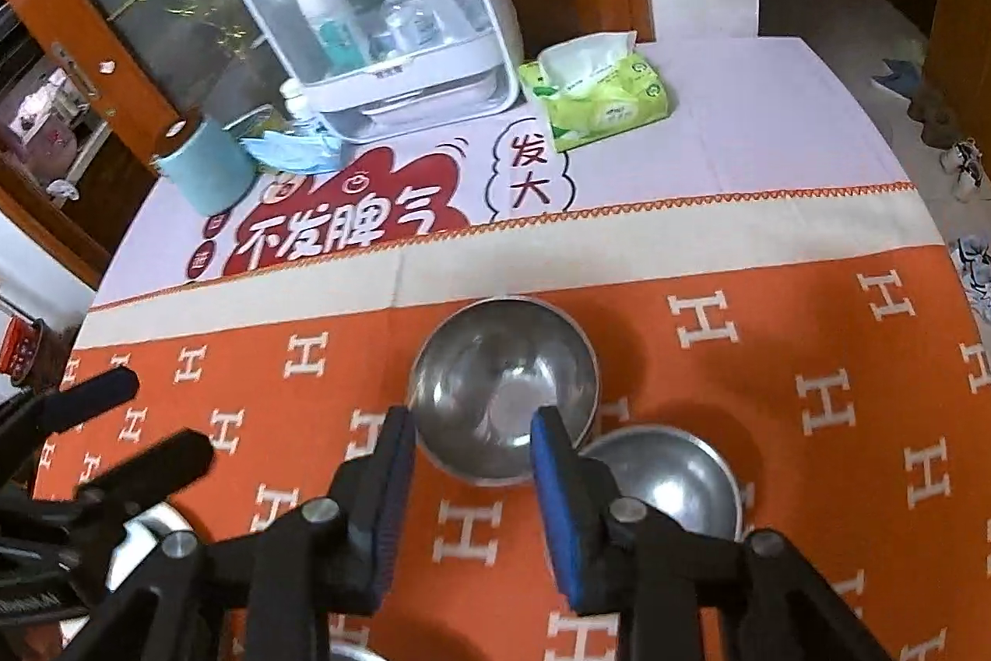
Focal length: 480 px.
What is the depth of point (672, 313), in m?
0.343
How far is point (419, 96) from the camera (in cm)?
50.9
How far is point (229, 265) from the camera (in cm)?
54.7
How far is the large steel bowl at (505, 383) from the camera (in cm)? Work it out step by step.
True size ≈ 12.1 cm
Edge pixels: (424, 449), (579, 327)
Apparent size = √((579 - 424)² + (449 - 327)²) = 197 px
Distance from the camera = focal length × true size / apparent size = 480 × 12.1 / 197 = 29.5 cm
